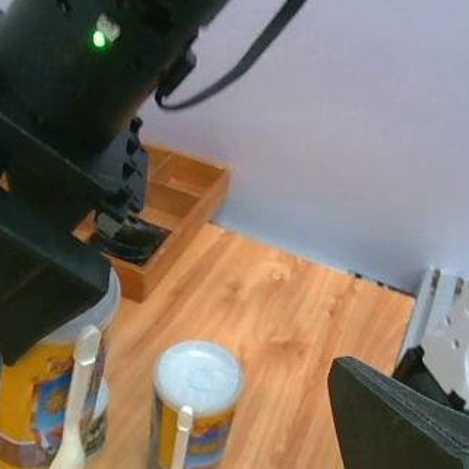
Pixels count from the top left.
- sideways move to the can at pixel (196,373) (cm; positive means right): 2
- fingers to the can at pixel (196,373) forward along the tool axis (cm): 14
